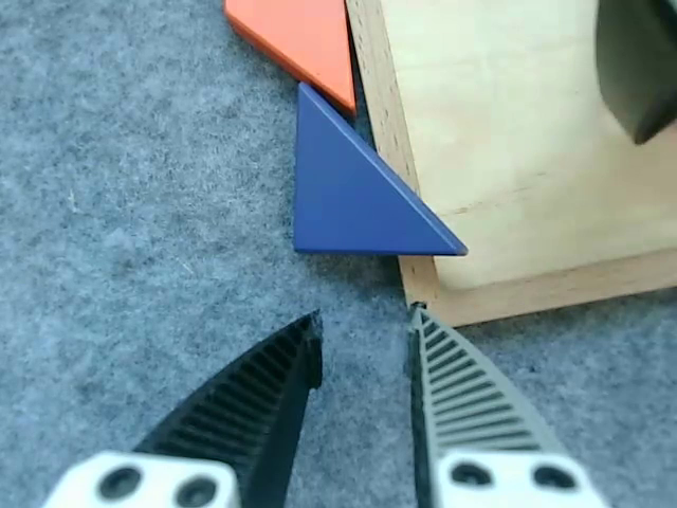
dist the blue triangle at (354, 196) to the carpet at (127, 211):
7.1 cm
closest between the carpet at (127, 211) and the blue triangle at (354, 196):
the blue triangle
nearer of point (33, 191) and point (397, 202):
point (397, 202)
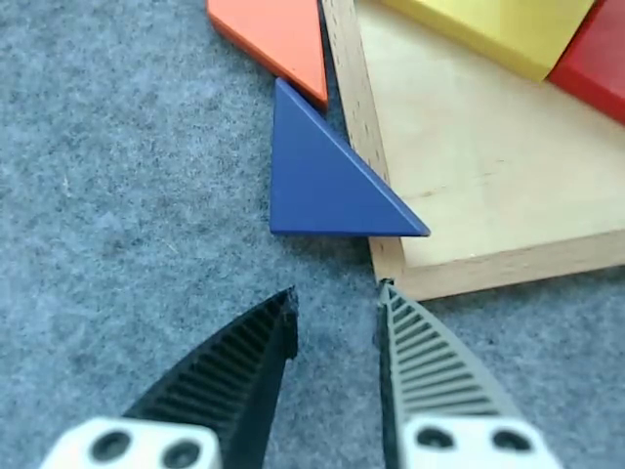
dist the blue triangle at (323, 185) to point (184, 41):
7.3 cm
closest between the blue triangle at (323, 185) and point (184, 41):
the blue triangle at (323, 185)
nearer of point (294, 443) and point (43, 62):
point (294, 443)
